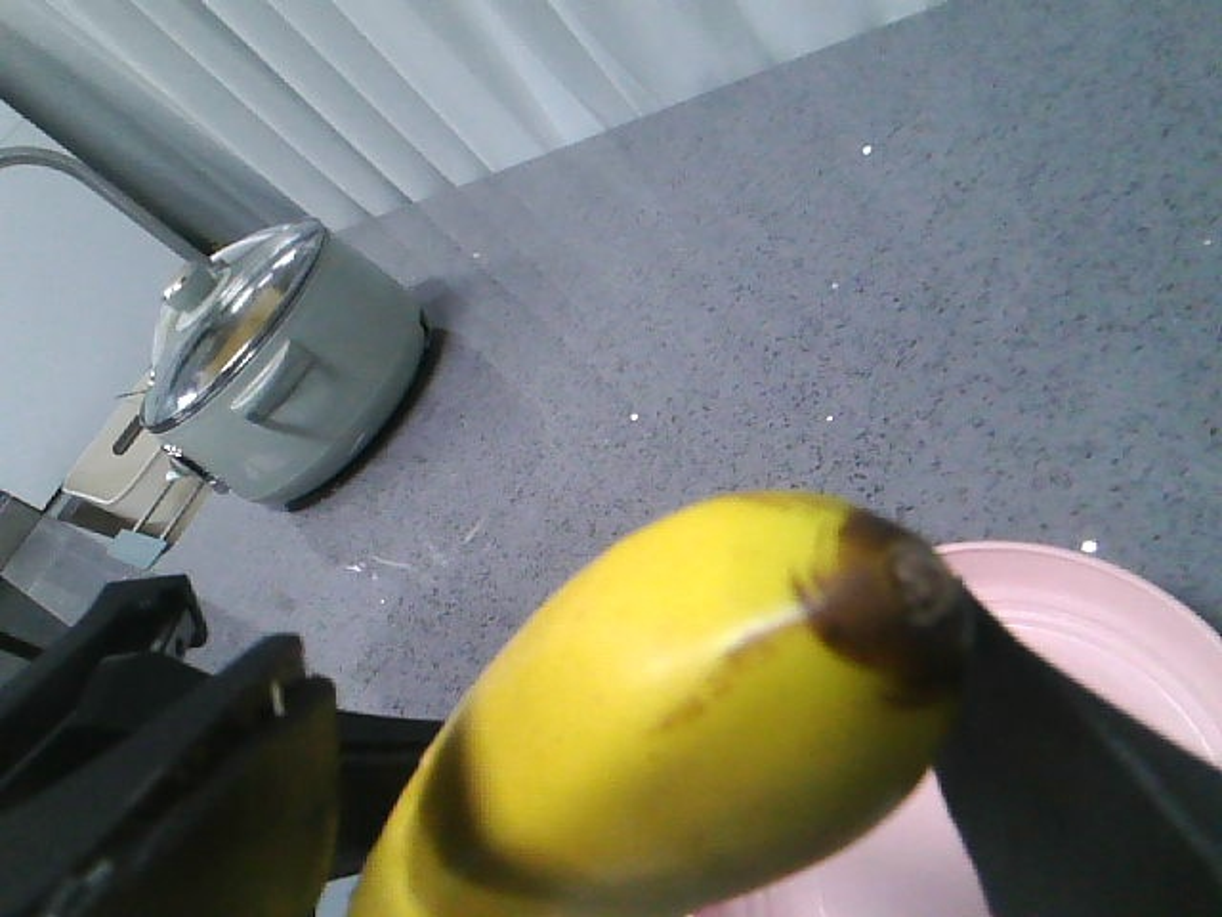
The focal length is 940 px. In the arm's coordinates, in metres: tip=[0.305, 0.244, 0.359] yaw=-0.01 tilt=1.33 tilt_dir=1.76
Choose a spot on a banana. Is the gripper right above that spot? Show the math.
Banana: at (705, 707)
Going straight down, the gripper lands at: (629, 694)
Error right in the image ~ 0.021 m
Error up in the image ~ -0.022 m
Image right, in the arm's axes = (cos(yaw), sin(yaw)) = (cos(-0.01), sin(-0.01)) = (1.000, -0.010)
Image up, in the arm's axes = (-sin(yaw), cos(yaw)) = (0.010, 1.000)
Move = error right * image right + error up * image up = 0.021 * (1.000, -0.010) + (-0.022) * (0.010, 1.000) = (0.021, -0.022) m
Target = tip + move = (0.305, 0.244) + (0.021, -0.022) = (0.326, 0.222) m
Length of the move = sqrt(0.021**2 + (-0.022)**2) = 0.030 m
Lined up (within 0.02 m)? 0.030 >= 0.02, so no
